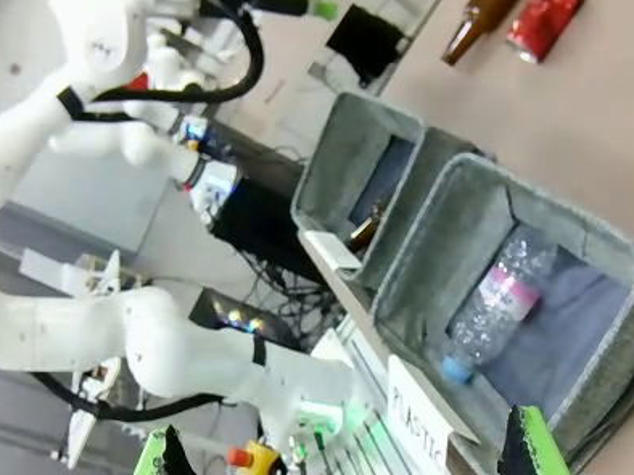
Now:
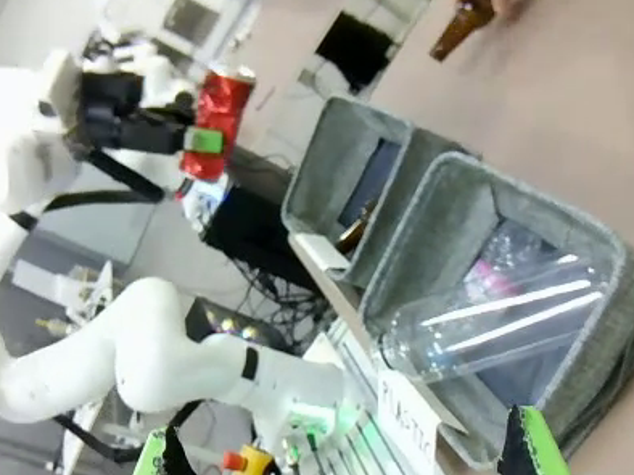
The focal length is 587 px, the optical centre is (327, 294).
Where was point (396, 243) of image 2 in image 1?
[408, 245]
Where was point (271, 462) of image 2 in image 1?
[277, 459]
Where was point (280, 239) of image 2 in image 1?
[290, 234]
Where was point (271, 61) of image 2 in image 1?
[280, 53]
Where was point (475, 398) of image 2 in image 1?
[488, 406]
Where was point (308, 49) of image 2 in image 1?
[318, 41]
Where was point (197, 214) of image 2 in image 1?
[205, 206]
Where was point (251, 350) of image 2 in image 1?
[259, 347]
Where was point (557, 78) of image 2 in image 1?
[575, 78]
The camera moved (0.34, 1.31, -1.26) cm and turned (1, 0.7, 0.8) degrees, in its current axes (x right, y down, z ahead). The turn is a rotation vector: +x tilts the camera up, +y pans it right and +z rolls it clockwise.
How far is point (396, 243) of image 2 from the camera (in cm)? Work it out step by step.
Match in image 1: (408, 245)
Lens distortion: small
Corrected for the turn = (408, 245) rotated by (-1, -0.7, -0.8) degrees = (400, 254)
Parallax in y = 254 - 243 = 11 px
Pixels from centre = 254 - 294 = -40 px
Depth = (focal length × move down - pixels from centre × move ahead) / parallax = (587 × 1.31 - (-40) × (-1.26)) / 11 = (768.97 - 50.4) / 11 = 718.57 / 11 = 65.3 cm
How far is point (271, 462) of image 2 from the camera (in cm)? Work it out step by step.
Match in image 1: (277, 459)
Lens distortion: small
Corrected for the turn = (277, 459) rotated by (-1, -0.7, -0.8) degrees = (272, 471)
Parallax in y = 471 - 462 = 9 px, too small to triangulate
Depth ≈ 108.9 cm
